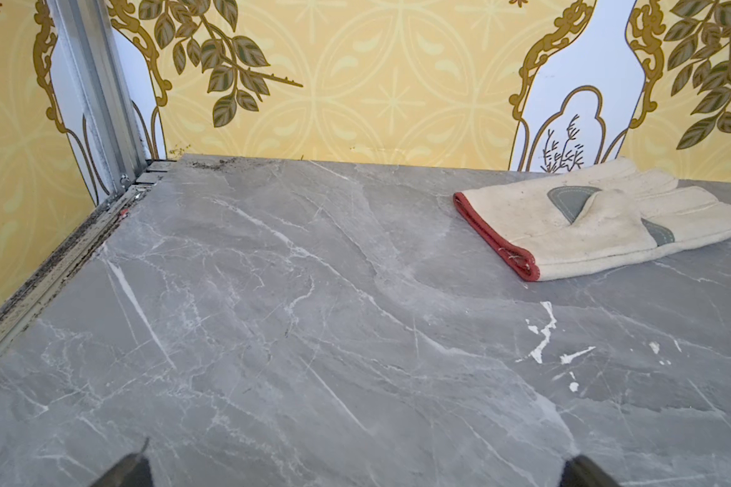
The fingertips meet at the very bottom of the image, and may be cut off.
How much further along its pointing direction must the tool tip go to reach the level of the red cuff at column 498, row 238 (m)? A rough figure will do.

0.26

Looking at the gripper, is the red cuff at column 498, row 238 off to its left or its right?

right

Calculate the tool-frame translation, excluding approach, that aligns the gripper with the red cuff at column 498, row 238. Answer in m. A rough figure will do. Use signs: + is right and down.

(0.13, 0.08)

